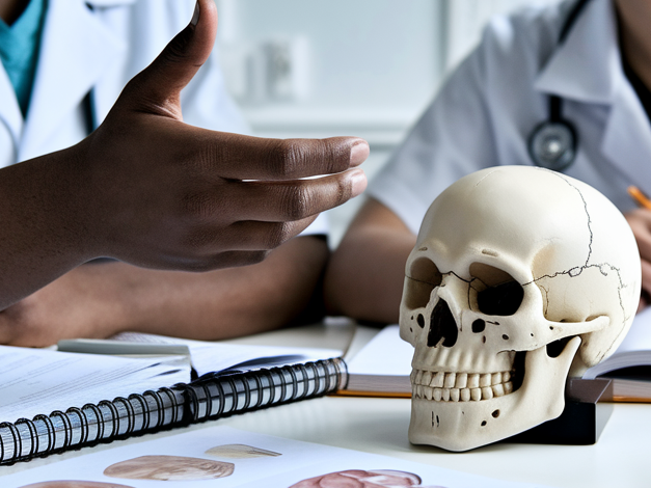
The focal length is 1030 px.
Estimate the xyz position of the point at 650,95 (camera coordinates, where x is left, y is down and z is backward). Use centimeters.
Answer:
(-46, -21, -141)

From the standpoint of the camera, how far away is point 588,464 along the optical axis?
64cm

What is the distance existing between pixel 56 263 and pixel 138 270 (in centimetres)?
37

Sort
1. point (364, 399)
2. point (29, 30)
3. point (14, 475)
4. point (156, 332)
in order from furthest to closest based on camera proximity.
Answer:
point (29, 30) > point (156, 332) > point (364, 399) > point (14, 475)

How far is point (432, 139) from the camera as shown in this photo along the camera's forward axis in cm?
146

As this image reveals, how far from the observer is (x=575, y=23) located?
144 centimetres

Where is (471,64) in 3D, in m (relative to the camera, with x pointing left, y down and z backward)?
(-0.22, -0.27, -1.50)

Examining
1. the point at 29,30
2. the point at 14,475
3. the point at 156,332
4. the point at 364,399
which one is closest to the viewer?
the point at 14,475

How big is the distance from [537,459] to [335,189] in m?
0.22

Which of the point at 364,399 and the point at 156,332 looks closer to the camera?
the point at 364,399

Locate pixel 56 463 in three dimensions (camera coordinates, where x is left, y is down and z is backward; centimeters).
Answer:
(16, 13, -65)

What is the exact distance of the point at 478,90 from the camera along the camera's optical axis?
1.49 meters

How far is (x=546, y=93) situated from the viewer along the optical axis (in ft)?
4.65

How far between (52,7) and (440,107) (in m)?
0.55

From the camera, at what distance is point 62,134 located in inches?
51.9

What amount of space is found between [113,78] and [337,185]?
2.58ft

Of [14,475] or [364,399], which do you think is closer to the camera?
[14,475]

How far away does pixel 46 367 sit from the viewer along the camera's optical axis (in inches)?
32.7

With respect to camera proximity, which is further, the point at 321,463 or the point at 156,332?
the point at 156,332

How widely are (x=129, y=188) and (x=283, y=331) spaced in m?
0.49

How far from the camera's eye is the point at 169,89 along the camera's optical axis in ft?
2.30

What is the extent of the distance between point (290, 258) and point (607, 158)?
464 mm

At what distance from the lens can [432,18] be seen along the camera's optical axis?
2.14 m
